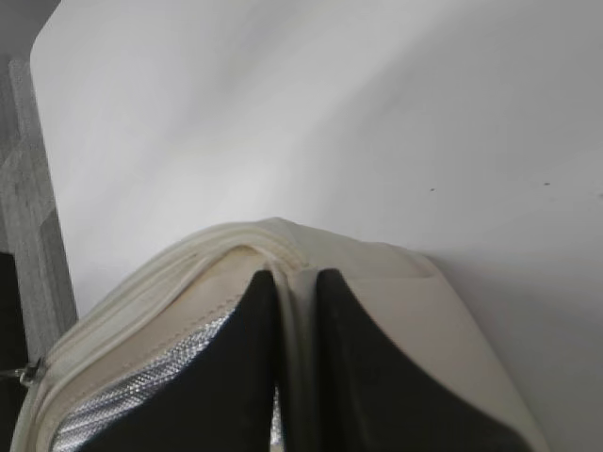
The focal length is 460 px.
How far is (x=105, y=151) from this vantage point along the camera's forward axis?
0.43 metres

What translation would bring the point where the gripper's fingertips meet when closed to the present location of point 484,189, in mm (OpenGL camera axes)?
(91, 35, -109)

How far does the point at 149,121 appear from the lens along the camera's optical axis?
40.0 cm

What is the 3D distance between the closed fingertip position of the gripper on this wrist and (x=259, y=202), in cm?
19.9

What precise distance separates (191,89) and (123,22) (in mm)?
134

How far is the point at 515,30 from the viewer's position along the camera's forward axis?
0.753 ft

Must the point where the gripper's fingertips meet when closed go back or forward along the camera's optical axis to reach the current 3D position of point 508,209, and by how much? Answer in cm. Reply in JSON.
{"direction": "forward", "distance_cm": 10.1}

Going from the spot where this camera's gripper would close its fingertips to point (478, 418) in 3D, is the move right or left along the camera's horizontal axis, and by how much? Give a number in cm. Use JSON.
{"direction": "right", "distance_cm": 2.4}

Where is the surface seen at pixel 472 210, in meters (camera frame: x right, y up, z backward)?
(0.085, -0.001, -0.232)

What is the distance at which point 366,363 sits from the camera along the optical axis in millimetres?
76

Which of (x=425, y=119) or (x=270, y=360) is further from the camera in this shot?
(x=425, y=119)

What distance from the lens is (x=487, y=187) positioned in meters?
0.23

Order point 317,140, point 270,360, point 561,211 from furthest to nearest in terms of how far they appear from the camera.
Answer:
point 317,140 → point 561,211 → point 270,360

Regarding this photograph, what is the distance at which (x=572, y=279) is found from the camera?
0.20m

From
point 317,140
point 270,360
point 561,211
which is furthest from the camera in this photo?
point 317,140

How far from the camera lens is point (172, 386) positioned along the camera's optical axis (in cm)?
7.0

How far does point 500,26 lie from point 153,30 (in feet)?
0.98

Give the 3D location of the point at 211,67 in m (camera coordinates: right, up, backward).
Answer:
(-0.071, 0.110, -0.360)

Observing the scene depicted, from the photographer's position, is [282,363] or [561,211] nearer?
[282,363]

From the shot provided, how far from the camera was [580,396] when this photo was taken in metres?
0.20

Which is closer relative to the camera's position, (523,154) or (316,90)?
(523,154)

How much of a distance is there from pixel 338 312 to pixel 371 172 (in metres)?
0.18

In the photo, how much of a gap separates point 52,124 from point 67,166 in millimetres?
64

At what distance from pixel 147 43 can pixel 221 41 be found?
0.320 feet

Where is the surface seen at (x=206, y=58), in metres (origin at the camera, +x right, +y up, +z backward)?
(-0.076, 0.118, -0.365)

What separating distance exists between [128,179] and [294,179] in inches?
7.16

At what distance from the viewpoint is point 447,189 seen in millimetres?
241
